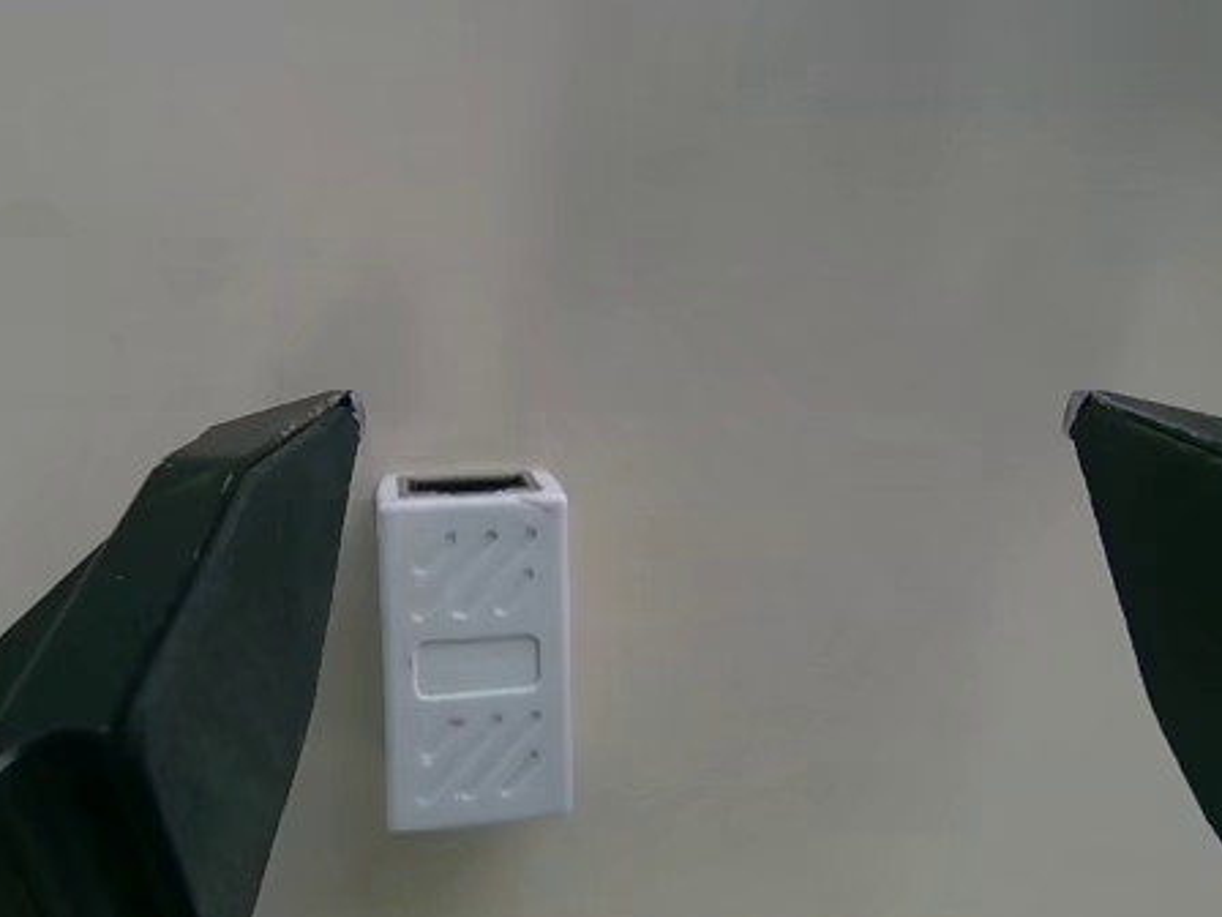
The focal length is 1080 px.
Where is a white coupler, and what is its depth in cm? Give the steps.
Position in the image: (475, 650)
Edge pixels: (470, 475), (483, 821)
Apparent size = sqrt((483 - 470)^2 + (821 - 475)^2) = 346 px
Real size ≈ 3.8 cm
Depth = focal length * real size / apparent size = 1080 * 3.8 / 346 = 11.9 cm
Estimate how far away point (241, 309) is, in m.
0.117
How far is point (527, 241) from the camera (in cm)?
12.3
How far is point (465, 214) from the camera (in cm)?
12.1
